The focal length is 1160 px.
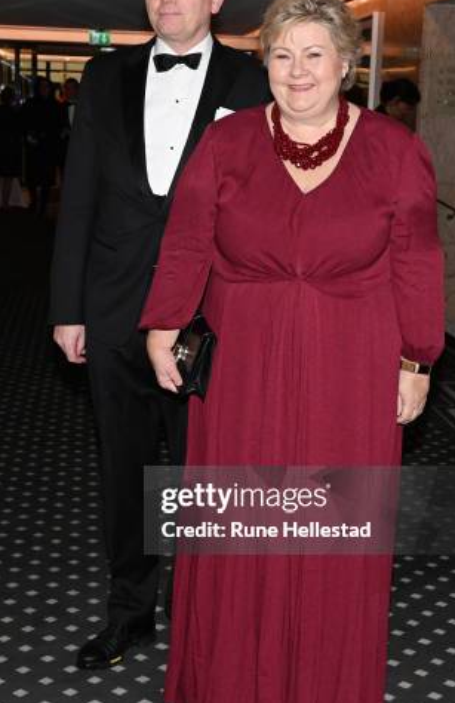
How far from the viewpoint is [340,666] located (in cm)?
291

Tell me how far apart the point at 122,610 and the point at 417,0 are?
7.62 metres

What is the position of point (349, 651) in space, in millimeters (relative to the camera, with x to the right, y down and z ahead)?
(304, 751, 2901)

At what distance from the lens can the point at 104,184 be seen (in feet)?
10.6

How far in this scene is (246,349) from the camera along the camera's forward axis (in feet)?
9.33

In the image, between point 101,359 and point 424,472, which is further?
point 424,472

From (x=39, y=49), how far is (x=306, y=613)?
21.5 metres

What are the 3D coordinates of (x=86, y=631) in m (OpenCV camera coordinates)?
(-0.46, 0.92, 3.82)

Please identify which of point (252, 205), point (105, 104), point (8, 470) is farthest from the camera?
point (8, 470)

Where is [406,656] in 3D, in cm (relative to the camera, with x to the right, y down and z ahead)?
(57, 97, 368)

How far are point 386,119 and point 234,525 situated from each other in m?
1.08

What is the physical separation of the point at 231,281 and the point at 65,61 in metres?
23.2

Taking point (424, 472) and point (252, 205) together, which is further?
point (424, 472)

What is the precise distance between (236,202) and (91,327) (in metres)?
0.77

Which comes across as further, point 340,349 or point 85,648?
point 85,648

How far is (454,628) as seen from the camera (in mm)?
3906

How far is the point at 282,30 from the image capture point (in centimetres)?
263

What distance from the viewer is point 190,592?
3.07 metres

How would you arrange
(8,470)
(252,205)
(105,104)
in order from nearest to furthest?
(252,205) < (105,104) < (8,470)

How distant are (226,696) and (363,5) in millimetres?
9825

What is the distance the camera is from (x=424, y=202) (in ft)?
8.88

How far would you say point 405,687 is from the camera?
3471 millimetres

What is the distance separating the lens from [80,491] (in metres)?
5.18
